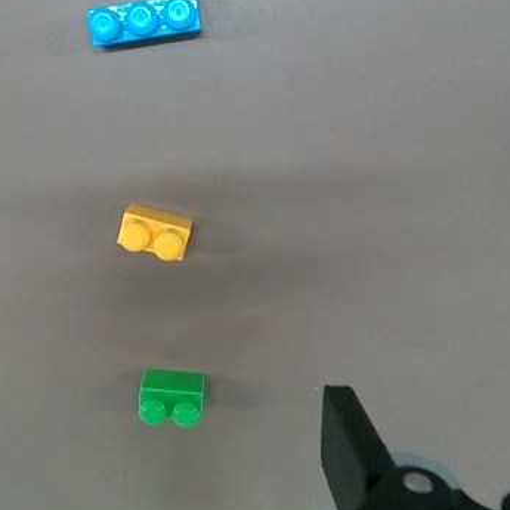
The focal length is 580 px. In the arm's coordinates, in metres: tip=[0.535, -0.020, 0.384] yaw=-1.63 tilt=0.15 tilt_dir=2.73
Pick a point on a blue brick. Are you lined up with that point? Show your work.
Blue brick: at (145, 19)
Spot straight below the gripper: (202, 152)
Error right in the picture ≈ -0.044 m
Error up in the picture ≈ 0.120 m
Picture right, in the arm's axes = (cos(yaw), sin(yaw)) = (cos(-1.63), sin(-1.63)) = (-0.059, -0.998)
Picture up, in the arm's axes = (-sin(yaw), cos(yaw)) = (0.998, -0.059)
Move = error right × picture right + error up × picture up = -0.044 × (-0.059, -0.998) + 0.120 × (0.998, -0.059) = (0.122, 0.037) m
New position = tip + move = (0.535, -0.020) + (0.122, 0.037) = (0.657, 0.017) m
Length of the move = √(0.122² + 0.037²) = 0.127 m
Lined up (within 0.02 m)? 0.127 ≥ 0.02, so no
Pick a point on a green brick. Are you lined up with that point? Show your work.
Green brick: at (170, 398)
Spot straight below the gripper: (202, 152)
Error right in the picture ≈ -0.033 m
Error up in the picture ≈ -0.235 m
Picture right, in the arm's axes = (cos(yaw), sin(yaw)) = (cos(-1.63), sin(-1.63)) = (-0.059, -0.998)
Picture up, in the arm's axes = (-sin(yaw), cos(yaw)) = (0.998, -0.059)
Move = error right × picture right + error up × picture up = -0.033 × (-0.059, -0.998) + (-0.235) × (0.998, -0.059) = (-0.233, 0.047) m
New position = tip + move = (0.535, -0.020) + (-0.233, 0.047) = (0.302, 0.027) m
Length of the move = √((-0.233)² + 0.047²) = 0.238 m
Lined up (within 0.02 m)? 0.238 ≥ 0.02, so no
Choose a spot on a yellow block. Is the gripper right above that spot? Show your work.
Yellow block: at (155, 235)
Spot straight below the gripper: (202, 152)
Error right in the picture ≈ -0.041 m
Error up in the picture ≈ -0.069 m
Picture right, in the arm's axes = (cos(yaw), sin(yaw)) = (cos(-1.63), sin(-1.63)) = (-0.059, -0.998)
Picture up, in the arm's axes = (-sin(yaw), cos(yaw)) = (0.998, -0.059)
Move = error right × picture right + error up × picture up = -0.041 × (-0.059, -0.998) + (-0.069) × (0.998, -0.059) = (-0.066, 0.045) m
New position = tip + move = (0.535, -0.020) + (-0.066, 0.045) = (0.469, 0.025) m
Length of the move = √((-0.066)² + 0.045²) = 0.080 m
Lined up (within 0.02 m)? 0.080 ≥ 0.02, so no
